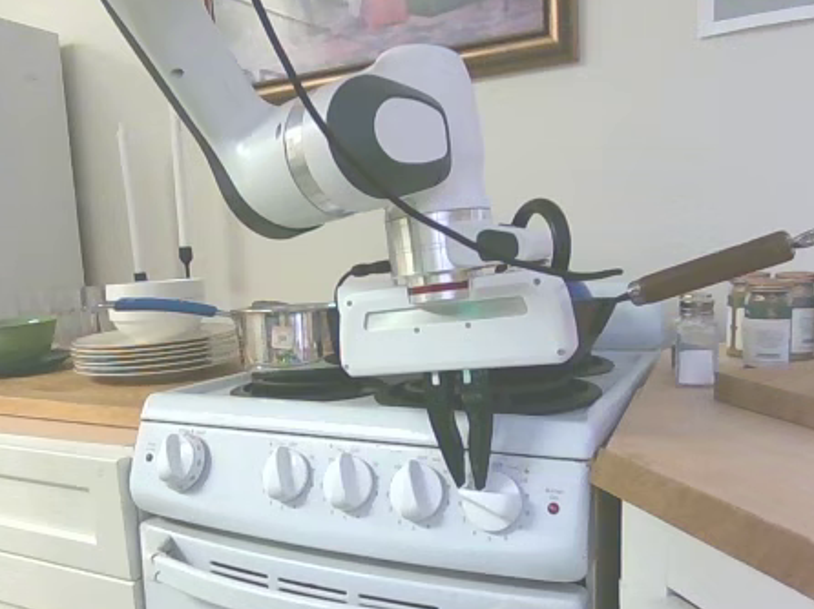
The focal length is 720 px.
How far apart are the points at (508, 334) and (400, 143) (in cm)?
16.9
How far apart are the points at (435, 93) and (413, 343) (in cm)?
19.5
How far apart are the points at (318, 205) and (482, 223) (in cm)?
13.1
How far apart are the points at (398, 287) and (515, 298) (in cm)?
9.8
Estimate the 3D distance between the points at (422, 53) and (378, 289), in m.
0.186
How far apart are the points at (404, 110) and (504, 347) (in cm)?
19.3
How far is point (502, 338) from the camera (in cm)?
55.6
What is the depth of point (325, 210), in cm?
52.0
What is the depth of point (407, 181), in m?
0.494
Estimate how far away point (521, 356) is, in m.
0.551
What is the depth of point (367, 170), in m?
0.477
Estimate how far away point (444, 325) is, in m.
0.578
